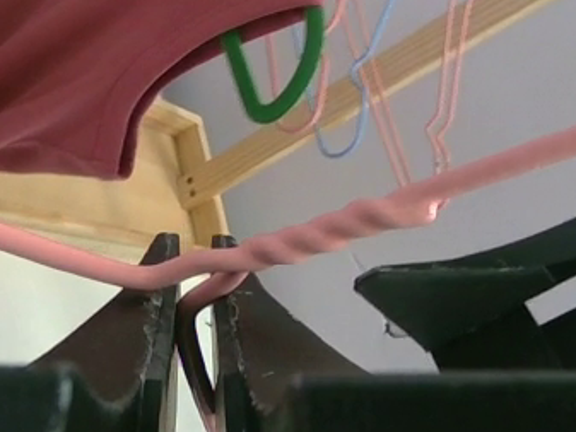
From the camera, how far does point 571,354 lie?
11.80 inches

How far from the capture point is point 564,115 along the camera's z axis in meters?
0.84

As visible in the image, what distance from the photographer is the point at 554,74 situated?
842 mm

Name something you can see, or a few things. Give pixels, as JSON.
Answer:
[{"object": "twisted wire", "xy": [370, 226]}]

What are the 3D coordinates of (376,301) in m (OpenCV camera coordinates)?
(0.036, 0.034, 0.281)

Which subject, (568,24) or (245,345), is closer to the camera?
(245,345)

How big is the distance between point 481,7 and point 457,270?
520 mm

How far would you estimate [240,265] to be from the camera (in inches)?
4.37

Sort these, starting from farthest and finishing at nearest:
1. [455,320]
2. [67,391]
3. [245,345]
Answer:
[455,320] → [245,345] → [67,391]

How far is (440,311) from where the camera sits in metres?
0.29

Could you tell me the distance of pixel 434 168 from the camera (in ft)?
2.98

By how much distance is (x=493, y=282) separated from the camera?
287mm

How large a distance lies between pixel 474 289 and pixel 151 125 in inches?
29.19

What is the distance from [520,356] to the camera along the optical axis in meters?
0.31

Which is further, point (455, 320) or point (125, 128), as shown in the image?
point (125, 128)

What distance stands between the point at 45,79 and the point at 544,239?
396 millimetres

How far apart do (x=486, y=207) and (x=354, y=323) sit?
0.795 feet

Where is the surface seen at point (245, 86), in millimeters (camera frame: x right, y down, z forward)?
(-26, -80, 396)
